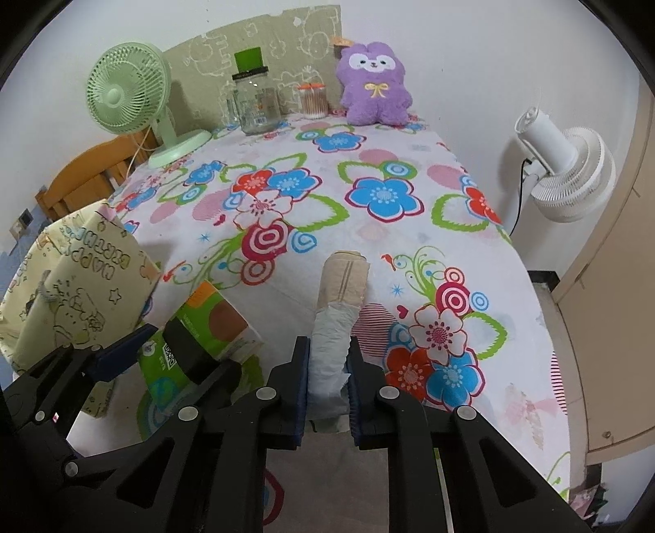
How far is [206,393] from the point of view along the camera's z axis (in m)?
0.095

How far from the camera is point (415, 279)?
0.591 ft

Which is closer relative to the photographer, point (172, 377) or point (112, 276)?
point (172, 377)

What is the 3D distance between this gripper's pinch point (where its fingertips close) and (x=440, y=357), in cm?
7.3

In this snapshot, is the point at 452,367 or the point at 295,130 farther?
the point at 295,130

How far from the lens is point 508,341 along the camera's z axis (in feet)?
0.455

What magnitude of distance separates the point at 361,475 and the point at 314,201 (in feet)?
0.789

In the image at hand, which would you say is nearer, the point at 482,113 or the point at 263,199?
the point at 263,199

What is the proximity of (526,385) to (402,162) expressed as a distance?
0.289 m

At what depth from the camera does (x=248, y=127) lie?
0.420m

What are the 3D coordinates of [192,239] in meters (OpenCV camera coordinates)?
(-0.142, -0.044, 0.241)

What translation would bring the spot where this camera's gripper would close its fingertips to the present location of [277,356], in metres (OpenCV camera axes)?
(-0.031, 0.012, 0.025)

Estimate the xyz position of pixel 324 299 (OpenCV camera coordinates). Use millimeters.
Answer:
(0, 9, 121)

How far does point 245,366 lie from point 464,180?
0.312m

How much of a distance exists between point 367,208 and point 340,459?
0.211 metres

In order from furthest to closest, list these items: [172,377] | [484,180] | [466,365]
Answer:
[484,180]
[466,365]
[172,377]

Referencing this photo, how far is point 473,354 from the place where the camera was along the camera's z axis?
5.45 inches

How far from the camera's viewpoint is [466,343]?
0.144 meters

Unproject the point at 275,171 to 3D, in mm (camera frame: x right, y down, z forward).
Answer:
(-66, -144, 309)

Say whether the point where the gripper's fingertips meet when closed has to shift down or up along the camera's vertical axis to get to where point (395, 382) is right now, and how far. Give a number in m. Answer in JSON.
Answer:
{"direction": "down", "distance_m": 0.023}

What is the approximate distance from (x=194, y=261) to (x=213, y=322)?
122 mm

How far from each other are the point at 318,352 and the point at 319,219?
0.514 ft

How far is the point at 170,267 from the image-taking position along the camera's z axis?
217mm

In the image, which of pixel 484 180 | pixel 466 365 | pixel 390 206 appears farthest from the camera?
pixel 484 180

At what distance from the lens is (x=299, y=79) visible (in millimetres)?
448

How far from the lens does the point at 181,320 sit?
0.132 meters

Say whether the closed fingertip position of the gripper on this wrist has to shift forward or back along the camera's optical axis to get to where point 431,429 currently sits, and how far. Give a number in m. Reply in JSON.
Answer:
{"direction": "back", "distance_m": 0.065}
